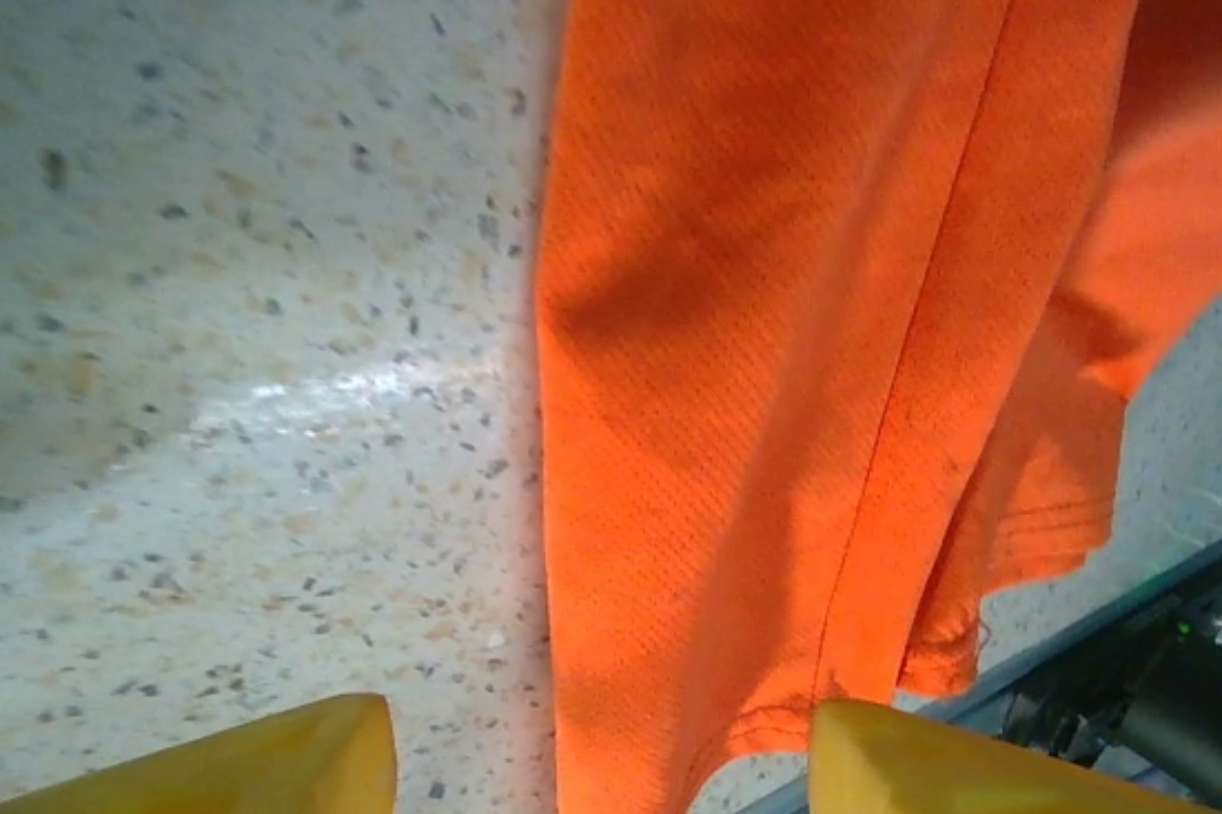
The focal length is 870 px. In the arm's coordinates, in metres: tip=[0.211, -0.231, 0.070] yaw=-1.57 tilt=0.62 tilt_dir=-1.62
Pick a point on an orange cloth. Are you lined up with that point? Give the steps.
Orange cloth: pixel (910, 167)
Where the gripper would land if it went straight down: (379, 495)
Error right in the picture: about 0.092 m
Error up in the picture: about 0.043 m
Picture right, in the arm's axes = (cos(yaw), sin(yaw)) = (cos(-1.57), sin(-1.57)) = (0.001, -1.000)
Picture up, in the arm's axes = (-sin(yaw), cos(yaw)) = (1.000, 0.001)
Move = error right * picture right + error up * picture up = 0.092 * (0.001, -1.000) + 0.043 * (1.000, 0.001) = (0.043, -0.092) m
Goal = tip + move = (0.211, -0.231) + (0.043, -0.092) = (0.254, -0.323) m
Length of the move = sqrt(0.043^2 + (-0.092)^2) = 0.102 m
Lined up (within 0.02 m)? 0.102 >= 0.02, so no
